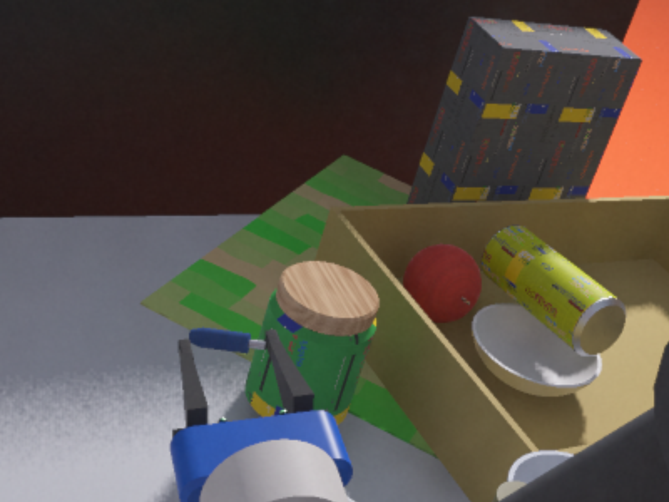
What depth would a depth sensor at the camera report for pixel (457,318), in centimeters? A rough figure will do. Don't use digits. One hundred two centimetres.
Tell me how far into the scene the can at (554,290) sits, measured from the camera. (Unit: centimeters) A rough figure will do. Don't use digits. Ninety-eight centimetres.
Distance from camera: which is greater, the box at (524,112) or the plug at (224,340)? The box.
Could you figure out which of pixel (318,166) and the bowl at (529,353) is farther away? Pixel (318,166).
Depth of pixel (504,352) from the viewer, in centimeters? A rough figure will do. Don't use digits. One hundred two centimetres.
